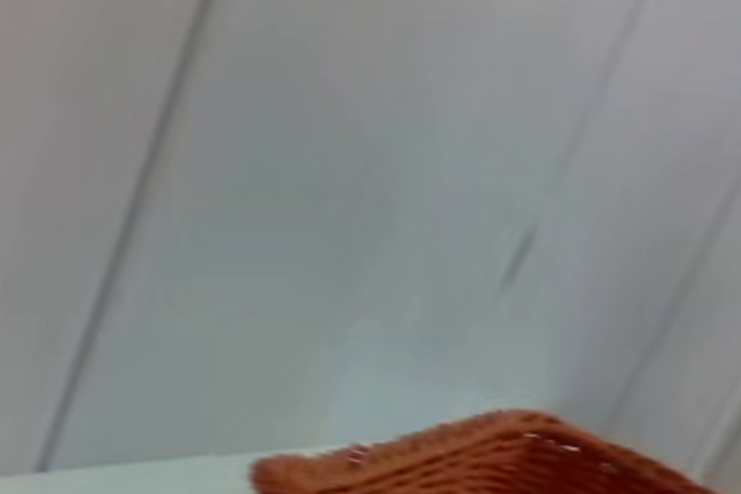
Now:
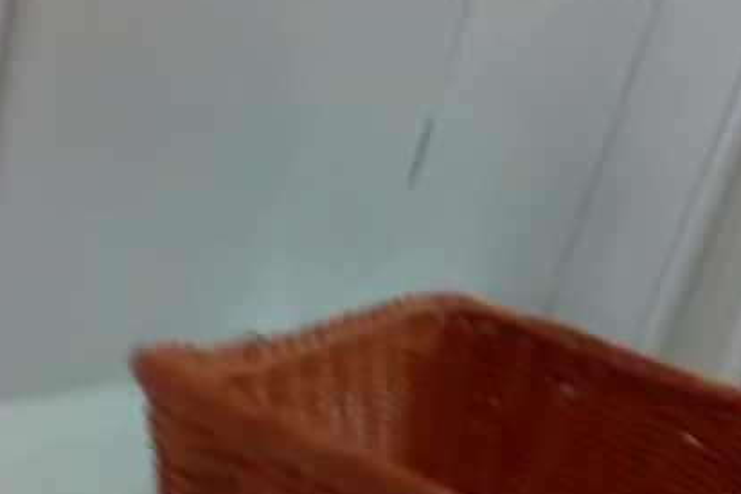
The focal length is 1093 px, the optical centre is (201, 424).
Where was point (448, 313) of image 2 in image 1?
[534, 431]
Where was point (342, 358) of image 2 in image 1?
[433, 471]
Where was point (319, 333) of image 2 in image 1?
[415, 445]
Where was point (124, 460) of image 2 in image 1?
out of view
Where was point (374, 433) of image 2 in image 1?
out of view
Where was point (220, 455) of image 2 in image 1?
out of view
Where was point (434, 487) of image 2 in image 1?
out of view
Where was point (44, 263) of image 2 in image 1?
[151, 338]
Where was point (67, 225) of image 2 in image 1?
[177, 305]
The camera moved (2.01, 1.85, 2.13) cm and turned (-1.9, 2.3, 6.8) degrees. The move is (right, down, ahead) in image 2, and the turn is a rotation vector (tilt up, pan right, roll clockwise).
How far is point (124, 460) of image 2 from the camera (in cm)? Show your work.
In image 1: out of view, so can't triangulate
Depth ≈ 48.2 cm
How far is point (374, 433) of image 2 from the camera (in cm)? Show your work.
In image 1: out of view, so can't triangulate
Depth ≈ 46.3 cm
